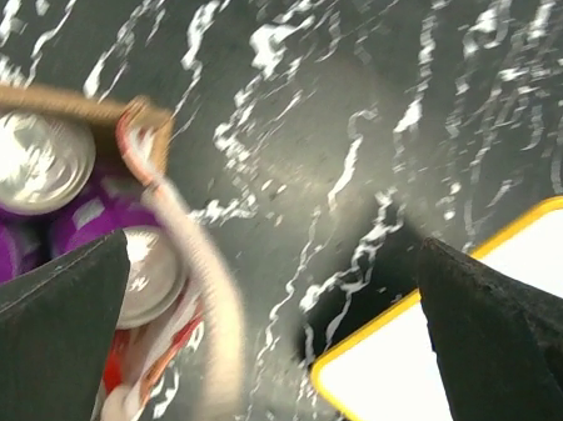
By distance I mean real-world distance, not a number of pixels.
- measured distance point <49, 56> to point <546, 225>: 13.1 inches
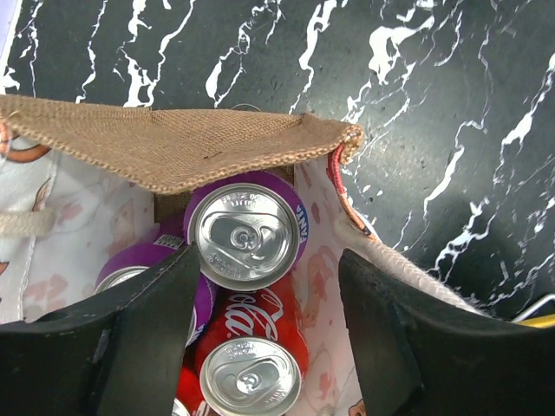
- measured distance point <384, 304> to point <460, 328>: 1.0 inches
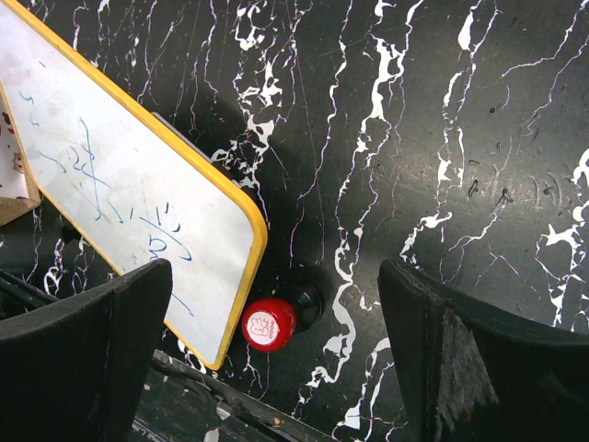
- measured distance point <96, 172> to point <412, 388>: 10.3 inches
